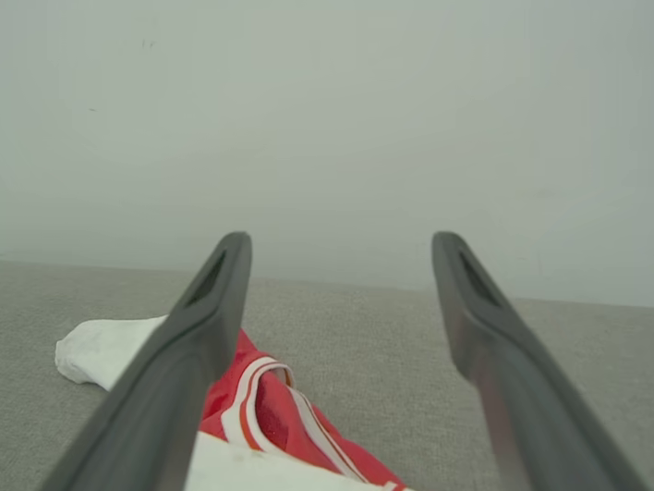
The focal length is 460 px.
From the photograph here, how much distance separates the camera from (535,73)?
524 millimetres

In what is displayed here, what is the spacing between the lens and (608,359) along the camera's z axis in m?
0.365

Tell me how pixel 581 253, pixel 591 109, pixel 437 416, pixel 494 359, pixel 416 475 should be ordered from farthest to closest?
pixel 581 253 > pixel 591 109 > pixel 437 416 > pixel 416 475 > pixel 494 359

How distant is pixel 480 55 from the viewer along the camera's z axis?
528mm

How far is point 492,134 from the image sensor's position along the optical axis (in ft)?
1.843

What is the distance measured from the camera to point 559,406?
0.216ft

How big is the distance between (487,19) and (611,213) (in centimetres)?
29.5

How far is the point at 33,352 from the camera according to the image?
14.49 inches

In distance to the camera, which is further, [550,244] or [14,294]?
[550,244]

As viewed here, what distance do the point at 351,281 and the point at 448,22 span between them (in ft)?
1.223

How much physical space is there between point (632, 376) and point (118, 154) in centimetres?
68.0

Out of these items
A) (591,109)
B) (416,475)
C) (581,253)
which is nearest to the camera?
(416,475)

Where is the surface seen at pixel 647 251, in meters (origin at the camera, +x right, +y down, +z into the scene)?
(0.424, 0.007, 0.582)

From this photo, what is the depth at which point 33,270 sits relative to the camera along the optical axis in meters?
0.539

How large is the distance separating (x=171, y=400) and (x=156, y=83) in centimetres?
63.6

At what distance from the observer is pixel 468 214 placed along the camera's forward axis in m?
0.608

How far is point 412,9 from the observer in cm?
52.2

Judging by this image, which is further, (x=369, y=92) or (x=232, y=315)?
(x=369, y=92)

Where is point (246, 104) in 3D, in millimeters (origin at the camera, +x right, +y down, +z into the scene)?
(-110, -191, 605)

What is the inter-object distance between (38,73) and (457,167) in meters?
0.615

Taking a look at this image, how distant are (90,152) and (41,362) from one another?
41.9 cm

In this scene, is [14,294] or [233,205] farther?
[233,205]

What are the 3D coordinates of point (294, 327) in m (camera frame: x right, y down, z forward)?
(-0.029, 0.072, 0.405)
